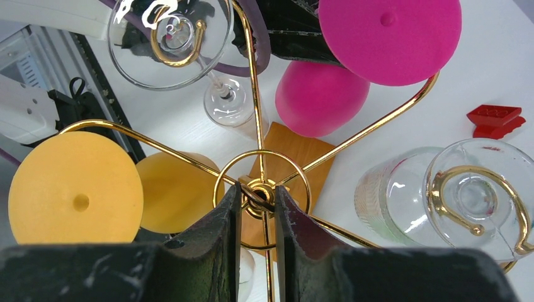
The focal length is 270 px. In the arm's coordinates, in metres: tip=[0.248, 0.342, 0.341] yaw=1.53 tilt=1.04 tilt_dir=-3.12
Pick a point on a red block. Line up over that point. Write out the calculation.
Red block: pixel (495, 119)
Where the gripper would land: (260, 190)
Offset right in the image ≈ 0.330 m
Offset up in the image ≈ 0.116 m
Image right, in the arm's axes = (cos(yaw), sin(yaw)) = (cos(1.53), sin(1.53)) = (0.041, 0.999)
Image up, in the arm's axes = (-sin(yaw), cos(yaw)) = (-0.999, 0.041)
Move = offset right × image right + offset up × image up = 0.330 × (0.041, 0.999) + 0.116 × (-0.999, 0.041) = (-0.102, 0.334) m
Goal = tip + move = (0.248, 0.342) + (-0.102, 0.334) = (0.146, 0.676) m
Length of the move = √((-0.102)² + 0.334²) = 0.349 m
Already lined up (within 0.02 m)? 0.349 ≥ 0.02, so no
